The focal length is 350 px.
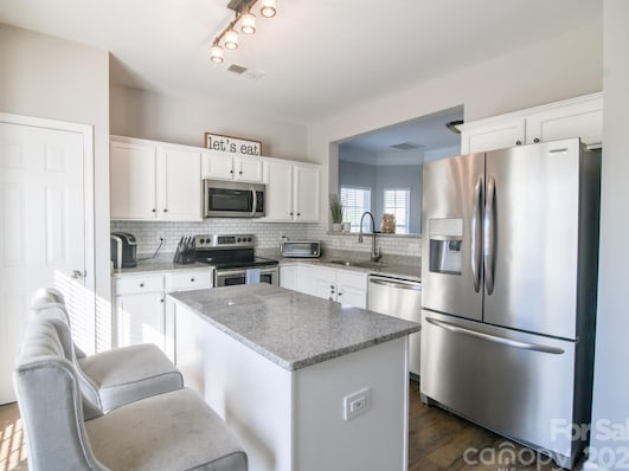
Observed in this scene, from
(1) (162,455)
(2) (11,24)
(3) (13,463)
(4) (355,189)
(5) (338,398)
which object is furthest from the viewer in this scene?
(4) (355,189)

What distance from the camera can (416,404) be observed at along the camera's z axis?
271 centimetres

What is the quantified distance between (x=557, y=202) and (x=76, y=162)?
128 inches

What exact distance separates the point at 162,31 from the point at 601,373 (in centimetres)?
339

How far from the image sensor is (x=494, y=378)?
7.38 ft

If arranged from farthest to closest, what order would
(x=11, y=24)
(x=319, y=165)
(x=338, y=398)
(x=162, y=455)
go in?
(x=319, y=165) → (x=11, y=24) → (x=338, y=398) → (x=162, y=455)

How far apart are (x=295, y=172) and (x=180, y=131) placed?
1.43 metres

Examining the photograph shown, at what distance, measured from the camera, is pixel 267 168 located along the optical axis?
4150 millimetres

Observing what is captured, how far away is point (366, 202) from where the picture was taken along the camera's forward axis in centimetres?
772

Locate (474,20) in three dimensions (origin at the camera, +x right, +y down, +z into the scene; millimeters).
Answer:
(1057, -1431, 2416)

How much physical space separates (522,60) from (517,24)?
468 millimetres

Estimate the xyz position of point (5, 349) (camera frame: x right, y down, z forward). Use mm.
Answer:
(-2225, 822, 2398)

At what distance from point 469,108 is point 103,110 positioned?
10.1 ft

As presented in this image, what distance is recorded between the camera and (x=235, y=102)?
13.1 ft

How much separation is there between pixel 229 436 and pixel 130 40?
2786 millimetres

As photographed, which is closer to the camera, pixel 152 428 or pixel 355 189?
pixel 152 428

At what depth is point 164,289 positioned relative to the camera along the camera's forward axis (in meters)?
3.14

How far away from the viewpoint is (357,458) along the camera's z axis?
51.9 inches

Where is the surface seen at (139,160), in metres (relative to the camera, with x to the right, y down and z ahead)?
(-1.66, -0.71, 3.23)

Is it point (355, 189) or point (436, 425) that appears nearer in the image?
point (436, 425)

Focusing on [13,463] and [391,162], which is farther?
[391,162]

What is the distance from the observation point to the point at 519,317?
2.14 metres

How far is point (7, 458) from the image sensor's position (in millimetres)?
1880
